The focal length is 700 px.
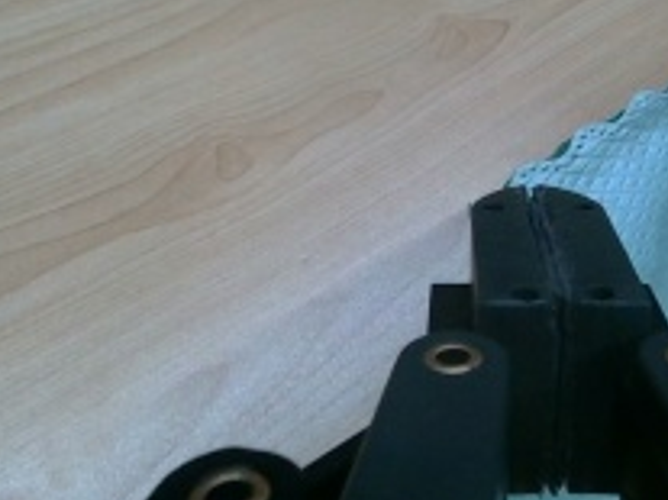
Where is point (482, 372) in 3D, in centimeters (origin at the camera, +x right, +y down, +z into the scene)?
(1.5, 1.2, 6.9)

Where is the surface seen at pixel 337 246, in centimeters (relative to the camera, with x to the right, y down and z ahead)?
(0.2, -0.1, 21.2)

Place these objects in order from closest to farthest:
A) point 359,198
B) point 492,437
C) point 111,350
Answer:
1. point 492,437
2. point 111,350
3. point 359,198

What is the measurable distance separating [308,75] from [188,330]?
102mm

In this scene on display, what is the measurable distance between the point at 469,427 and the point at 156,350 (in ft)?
0.469

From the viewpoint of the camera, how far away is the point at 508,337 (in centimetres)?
8.0

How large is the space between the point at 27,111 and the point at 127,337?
0.087 meters

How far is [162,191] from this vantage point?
0.220 meters

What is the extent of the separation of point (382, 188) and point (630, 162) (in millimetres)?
108

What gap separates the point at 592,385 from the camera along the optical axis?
78 mm

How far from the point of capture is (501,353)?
0.235 feet

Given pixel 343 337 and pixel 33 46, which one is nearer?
pixel 343 337

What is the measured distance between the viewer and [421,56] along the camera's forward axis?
257 millimetres

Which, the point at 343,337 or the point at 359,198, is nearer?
the point at 343,337

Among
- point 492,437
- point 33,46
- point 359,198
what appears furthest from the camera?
point 33,46

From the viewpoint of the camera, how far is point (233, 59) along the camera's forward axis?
0.824ft

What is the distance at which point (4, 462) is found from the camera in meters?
0.178

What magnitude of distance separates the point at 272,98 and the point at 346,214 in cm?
5.3

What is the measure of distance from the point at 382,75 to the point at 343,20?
32 millimetres

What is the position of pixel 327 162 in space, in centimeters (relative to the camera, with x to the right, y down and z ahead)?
(-0.1, -2.8, 22.9)

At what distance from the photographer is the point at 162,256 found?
20.8cm

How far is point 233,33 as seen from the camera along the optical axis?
0.258 meters

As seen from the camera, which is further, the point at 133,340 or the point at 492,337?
the point at 133,340
